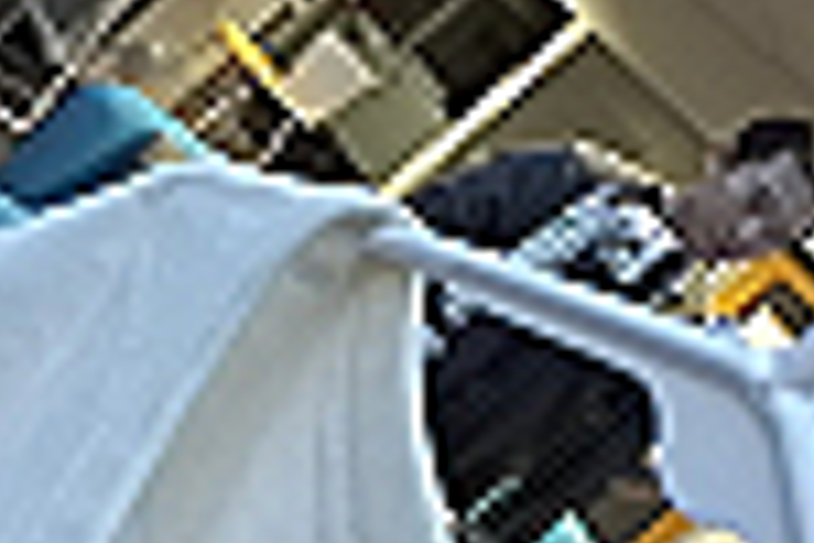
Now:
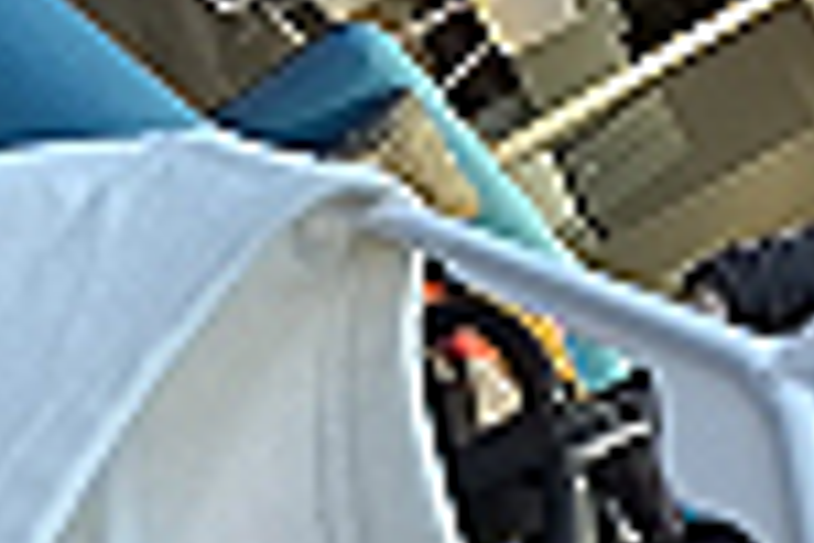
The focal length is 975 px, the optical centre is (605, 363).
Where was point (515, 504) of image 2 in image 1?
hidden
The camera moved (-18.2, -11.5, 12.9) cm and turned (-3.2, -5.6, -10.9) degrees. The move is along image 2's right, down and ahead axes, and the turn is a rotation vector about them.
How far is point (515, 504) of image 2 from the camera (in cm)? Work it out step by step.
Same point in image 1: hidden, so can't triangulate
Estimated depth ≈ 81.5 cm
